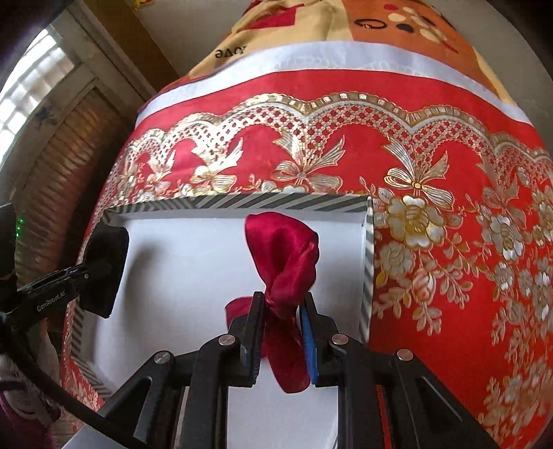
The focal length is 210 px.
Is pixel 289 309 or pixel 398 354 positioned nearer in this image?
pixel 398 354

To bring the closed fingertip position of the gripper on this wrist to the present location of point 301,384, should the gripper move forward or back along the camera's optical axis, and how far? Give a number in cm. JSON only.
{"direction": "back", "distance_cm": 2.9}

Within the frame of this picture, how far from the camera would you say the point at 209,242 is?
186 millimetres

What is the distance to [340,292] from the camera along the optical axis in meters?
0.140

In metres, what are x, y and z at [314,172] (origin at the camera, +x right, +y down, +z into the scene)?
(0.033, -0.067, 0.187)

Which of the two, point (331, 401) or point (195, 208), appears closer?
point (331, 401)

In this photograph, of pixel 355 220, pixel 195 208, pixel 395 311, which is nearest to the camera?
pixel 395 311

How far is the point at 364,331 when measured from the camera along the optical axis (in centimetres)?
10.4

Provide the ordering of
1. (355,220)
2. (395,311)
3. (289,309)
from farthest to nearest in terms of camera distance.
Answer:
(355,220) → (395,311) → (289,309)

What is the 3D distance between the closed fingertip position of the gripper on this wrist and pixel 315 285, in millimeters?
32

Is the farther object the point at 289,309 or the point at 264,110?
the point at 264,110

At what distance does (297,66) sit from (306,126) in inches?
3.46

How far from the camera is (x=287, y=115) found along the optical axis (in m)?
0.189

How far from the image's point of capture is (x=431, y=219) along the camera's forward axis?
14.0 cm

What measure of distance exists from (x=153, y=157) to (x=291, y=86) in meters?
0.222

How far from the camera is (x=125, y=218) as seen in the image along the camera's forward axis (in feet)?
0.784

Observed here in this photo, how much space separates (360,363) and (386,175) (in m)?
0.160

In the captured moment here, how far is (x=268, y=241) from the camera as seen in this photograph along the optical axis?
97 millimetres

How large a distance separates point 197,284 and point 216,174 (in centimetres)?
12.3

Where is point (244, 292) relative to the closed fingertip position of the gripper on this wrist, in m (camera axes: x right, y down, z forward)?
(-0.027, 0.000, 0.031)

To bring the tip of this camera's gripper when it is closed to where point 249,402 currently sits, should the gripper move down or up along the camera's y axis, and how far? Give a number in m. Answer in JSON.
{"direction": "down", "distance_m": 0.081}

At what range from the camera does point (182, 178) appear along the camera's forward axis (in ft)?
0.789

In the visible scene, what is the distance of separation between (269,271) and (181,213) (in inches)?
5.60

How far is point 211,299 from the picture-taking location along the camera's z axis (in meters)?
0.166

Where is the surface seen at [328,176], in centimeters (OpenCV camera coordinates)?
(4.5, -6.2, 18.2)

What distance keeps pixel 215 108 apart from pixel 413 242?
0.267m

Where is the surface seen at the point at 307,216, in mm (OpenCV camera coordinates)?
(22, -22, 159)
